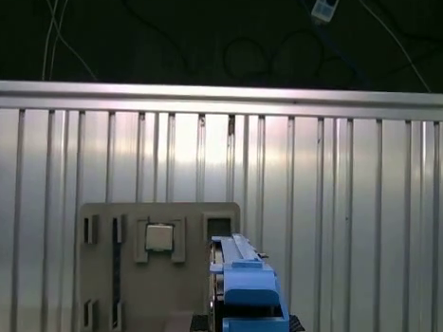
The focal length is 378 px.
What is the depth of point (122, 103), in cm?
50.2
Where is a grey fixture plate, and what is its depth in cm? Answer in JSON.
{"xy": [153, 288], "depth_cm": 48.6}
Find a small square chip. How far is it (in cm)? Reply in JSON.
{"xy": [159, 238], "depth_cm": 47.7}
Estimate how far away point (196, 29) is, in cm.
134.5
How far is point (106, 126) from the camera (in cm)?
50.2
